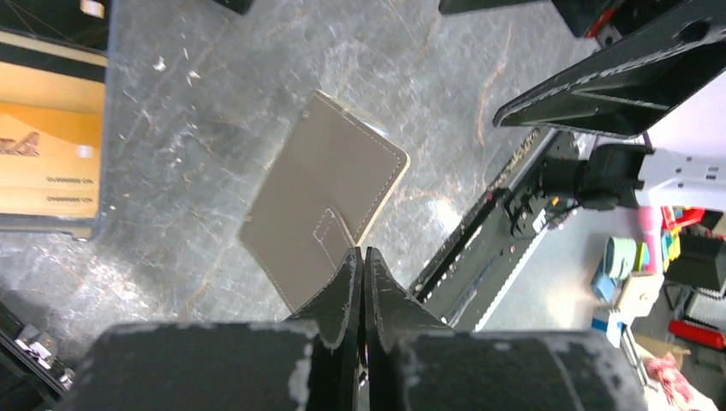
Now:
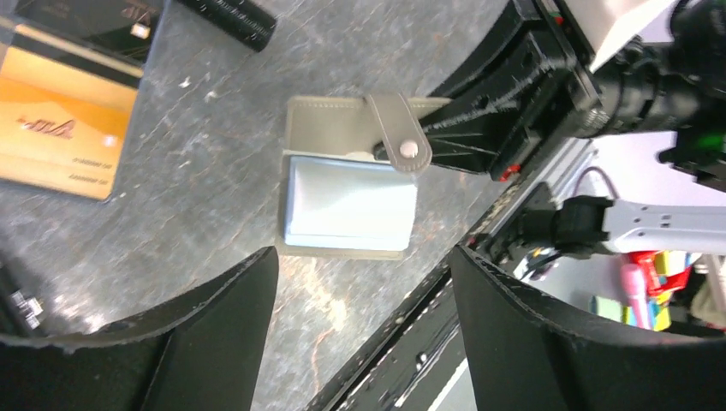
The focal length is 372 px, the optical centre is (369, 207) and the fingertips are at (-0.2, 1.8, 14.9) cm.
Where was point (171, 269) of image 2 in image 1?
[180, 277]
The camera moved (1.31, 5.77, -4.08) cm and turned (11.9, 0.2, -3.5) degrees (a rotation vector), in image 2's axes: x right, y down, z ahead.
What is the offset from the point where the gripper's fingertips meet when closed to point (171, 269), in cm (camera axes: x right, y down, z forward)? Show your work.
Same point in image 1: (180, 277)
Lens distortion: small
Without the rotation = (180, 277) rotated by (-11.9, -0.2, 3.5) degrees = (160, 349)
Disparity in y = 349 - 269 = 80 px
Pixels from centre = 349 - 207 = 142 px
Depth = (focal length · move down - pixels from centre · move ahead) / disparity = (372 · 5.77 - 142 · (-4.08)) / 80 = (2146.44 - (-579.36)) / 80 = 2725.8 / 80 = 34.1 cm
Right of the camera ≈ -18.3 cm
Down from the camera ≈ 5.7 cm
Offset = (right, down, depth) - fingertips = (-18.3, 5.7, 34.1) - (-0.2, 1.8, 14.9) = (-18.1, 3.9, 19.2) cm
Would the fingertips close on that exact spot? no
